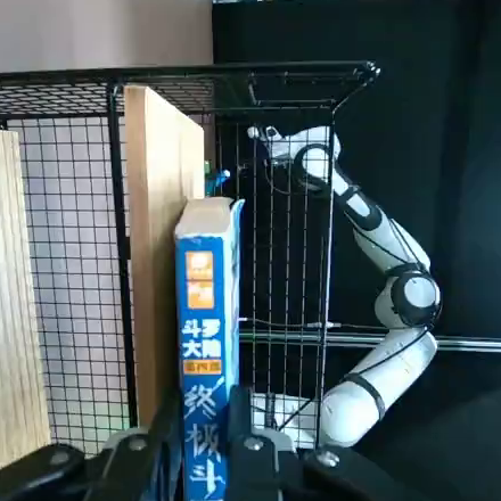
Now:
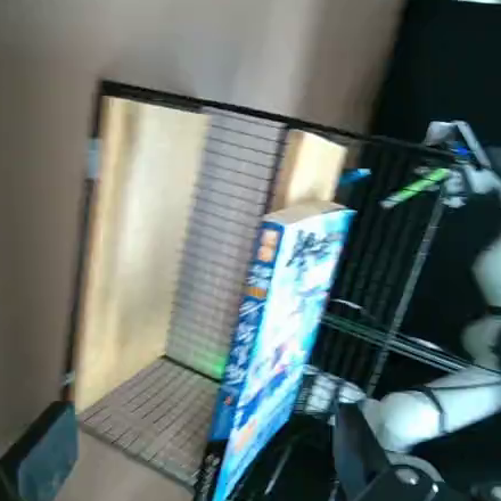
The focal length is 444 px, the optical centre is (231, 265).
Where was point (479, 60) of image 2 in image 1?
[295, 51]
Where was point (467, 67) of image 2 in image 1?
[286, 59]
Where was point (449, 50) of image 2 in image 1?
[265, 47]
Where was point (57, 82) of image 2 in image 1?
out of view
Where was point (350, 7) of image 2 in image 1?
[159, 12]
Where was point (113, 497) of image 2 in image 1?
out of view
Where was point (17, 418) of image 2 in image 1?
out of view
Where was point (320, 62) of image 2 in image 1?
hidden
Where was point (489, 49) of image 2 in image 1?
[299, 39]
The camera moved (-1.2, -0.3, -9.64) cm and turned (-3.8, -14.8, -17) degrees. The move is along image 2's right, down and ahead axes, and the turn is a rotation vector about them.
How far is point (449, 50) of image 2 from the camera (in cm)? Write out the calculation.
In image 1: (265, 47)
Lens distortion: small
With the camera's turn undone = (265, 47) rotated by (3.8, 14.8, 17) degrees = (464, 31)
Shift in y = 31 - 50 = -19 px
Pixels from centre = 31 - 265 = -234 px
Depth = (focal length × move down - pixels from centre × move ahead) / shift = (444 × (-0.3) - (-234) × (-9.64)) / (-19) = (-133.2 - 2255.76) / (-19) = -2388.96 / (-19) = 125.7 cm
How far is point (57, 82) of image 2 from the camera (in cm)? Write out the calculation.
In image 1: out of view, so can't triangulate
Estimated depth ≈ 29.2 cm
